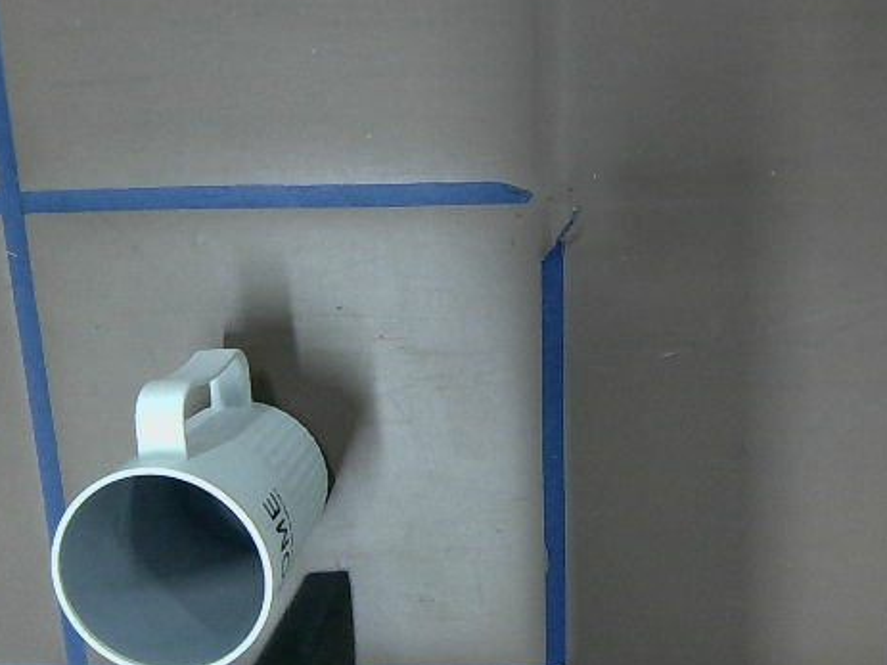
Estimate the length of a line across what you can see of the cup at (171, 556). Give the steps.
True size ≈ 11.7 cm
Edges: (109, 658), (265, 406)
Size in pixels = sqrt((265 - 109)^2 + (658 - 406)^2) = 296 px
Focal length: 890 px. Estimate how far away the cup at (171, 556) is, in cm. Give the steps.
Depth = focal length * true size / size in pixels = 890 * 11.7 / 296 = 35.2 cm
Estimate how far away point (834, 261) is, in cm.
39.2
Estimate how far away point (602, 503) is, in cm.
41.9
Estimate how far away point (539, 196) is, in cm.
38.9
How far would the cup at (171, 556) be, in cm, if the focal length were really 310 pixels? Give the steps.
Depth = focal length * true size / size in pixels = 310 * 11.7 / 296 = 12.3 cm
